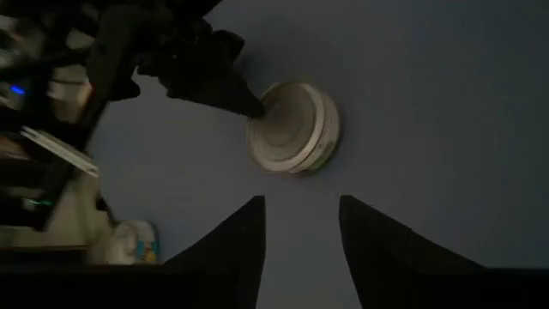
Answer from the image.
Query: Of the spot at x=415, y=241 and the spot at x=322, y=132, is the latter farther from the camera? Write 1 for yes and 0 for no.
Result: 1
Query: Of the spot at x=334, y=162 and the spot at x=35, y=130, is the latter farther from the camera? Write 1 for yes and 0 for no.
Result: 1
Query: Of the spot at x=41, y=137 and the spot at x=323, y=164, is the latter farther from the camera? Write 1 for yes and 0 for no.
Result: 0
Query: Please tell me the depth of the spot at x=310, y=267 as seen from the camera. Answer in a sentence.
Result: The camera is separated from the spot at x=310, y=267 by 241 mm.
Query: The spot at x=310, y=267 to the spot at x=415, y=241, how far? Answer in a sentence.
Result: The segment joining the spot at x=310, y=267 and the spot at x=415, y=241 has a length of 188 mm.
